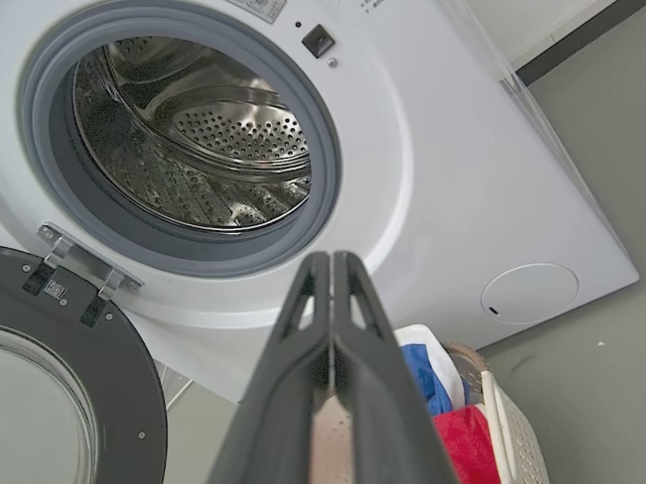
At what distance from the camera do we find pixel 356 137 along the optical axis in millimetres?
489

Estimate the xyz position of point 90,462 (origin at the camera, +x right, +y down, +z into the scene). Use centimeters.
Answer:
(-26.9, 25.6, 56.5)

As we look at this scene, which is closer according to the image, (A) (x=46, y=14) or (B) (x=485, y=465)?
(A) (x=46, y=14)

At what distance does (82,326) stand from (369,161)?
15.51 inches

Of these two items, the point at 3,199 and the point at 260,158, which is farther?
the point at 260,158

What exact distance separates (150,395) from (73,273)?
180 millimetres

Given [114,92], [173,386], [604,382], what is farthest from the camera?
[173,386]

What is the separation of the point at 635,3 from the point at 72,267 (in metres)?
1.056

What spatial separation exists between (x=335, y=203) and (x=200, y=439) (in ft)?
2.706

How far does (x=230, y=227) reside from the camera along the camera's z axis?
70.4 centimetres

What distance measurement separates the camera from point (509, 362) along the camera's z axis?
0.676m

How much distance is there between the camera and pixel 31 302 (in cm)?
56.2

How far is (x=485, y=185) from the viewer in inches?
19.54

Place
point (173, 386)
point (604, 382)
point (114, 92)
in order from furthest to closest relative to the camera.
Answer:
point (173, 386)
point (114, 92)
point (604, 382)

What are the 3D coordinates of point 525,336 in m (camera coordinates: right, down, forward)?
(0.278, 0.131, 0.678)

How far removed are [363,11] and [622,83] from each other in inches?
25.81

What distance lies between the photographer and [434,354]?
1.792 feet

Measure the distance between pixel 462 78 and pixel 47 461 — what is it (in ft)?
1.914

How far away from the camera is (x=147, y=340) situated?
71.1cm

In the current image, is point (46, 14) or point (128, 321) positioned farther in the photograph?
point (128, 321)

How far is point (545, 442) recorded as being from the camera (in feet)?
1.891

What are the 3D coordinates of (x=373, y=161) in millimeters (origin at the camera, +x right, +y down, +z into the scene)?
(51, -83, 506)

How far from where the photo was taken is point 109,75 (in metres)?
0.844
